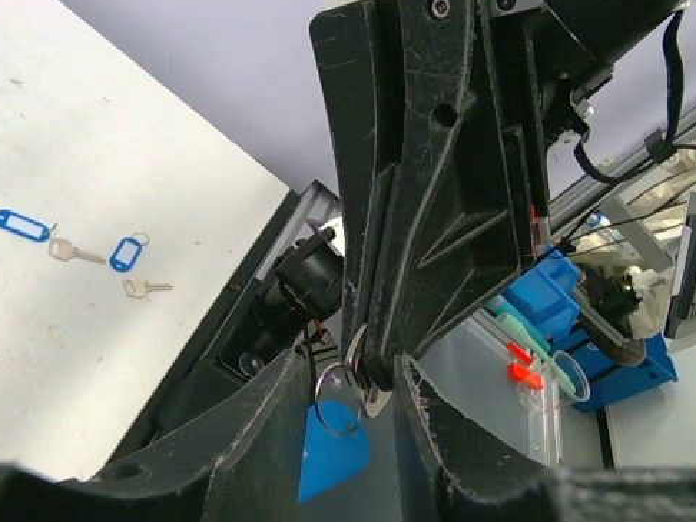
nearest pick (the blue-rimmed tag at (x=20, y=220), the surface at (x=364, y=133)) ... surface at (x=364, y=133)
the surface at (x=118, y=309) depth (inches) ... 21.9
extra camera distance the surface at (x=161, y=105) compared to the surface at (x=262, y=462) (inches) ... 27.3
